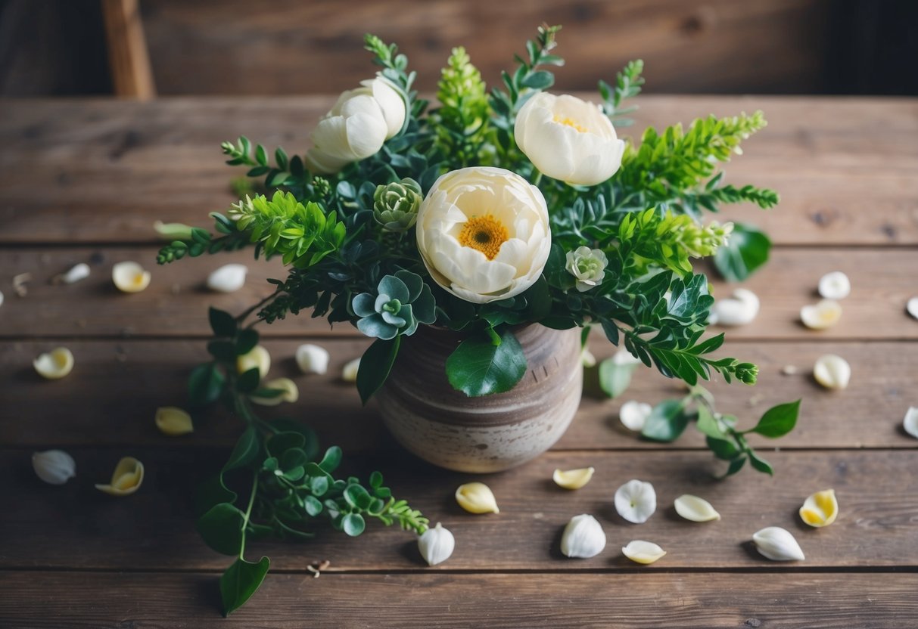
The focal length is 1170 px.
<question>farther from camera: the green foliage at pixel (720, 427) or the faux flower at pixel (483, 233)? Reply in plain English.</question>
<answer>Looking at the green foliage at pixel (720, 427) and the faux flower at pixel (483, 233), the one further back is the green foliage.</answer>
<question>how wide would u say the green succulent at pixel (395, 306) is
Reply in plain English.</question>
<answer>The estimated width of the green succulent at pixel (395, 306) is 4.9 centimeters.</answer>
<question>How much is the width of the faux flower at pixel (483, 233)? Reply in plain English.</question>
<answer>The faux flower at pixel (483, 233) measures 8.3 centimeters across.</answer>
